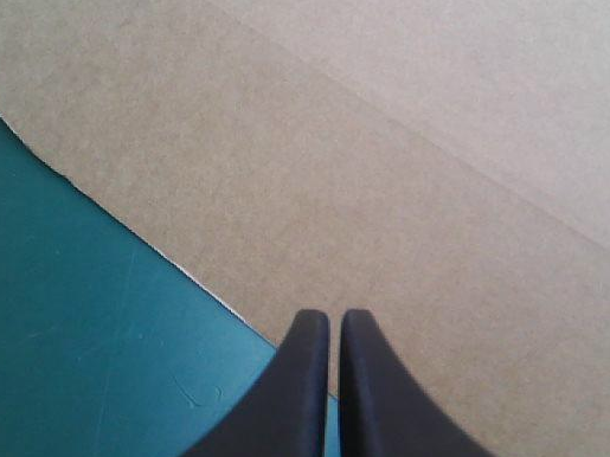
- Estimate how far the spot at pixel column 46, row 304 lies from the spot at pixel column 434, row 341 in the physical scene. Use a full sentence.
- The estimated distance from the spot at pixel column 46, row 304 to the spot at pixel column 434, row 341 is 15 cm.
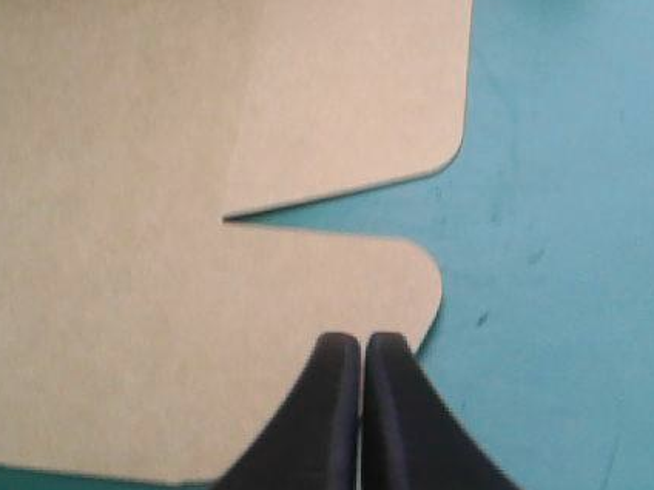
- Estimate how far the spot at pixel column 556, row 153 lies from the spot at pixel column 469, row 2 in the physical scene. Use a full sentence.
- The estimated distance from the spot at pixel column 556, row 153 to the spot at pixel column 469, row 2 is 8 cm.
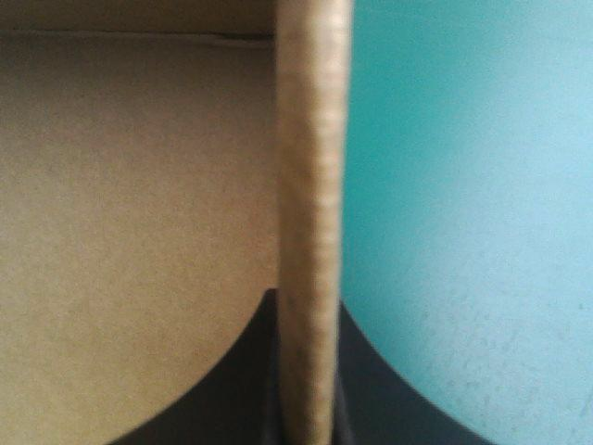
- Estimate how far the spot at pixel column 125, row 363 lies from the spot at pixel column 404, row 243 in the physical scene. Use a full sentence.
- The estimated distance from the spot at pixel column 125, row 363 to the spot at pixel column 404, row 243 is 20 cm.
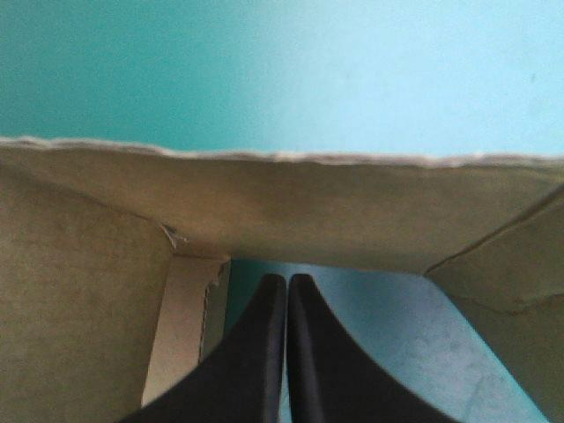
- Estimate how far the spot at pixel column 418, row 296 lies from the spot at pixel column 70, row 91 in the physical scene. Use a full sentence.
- The estimated distance from the spot at pixel column 418, row 296 to the spot at pixel column 70, row 91 is 24 cm.
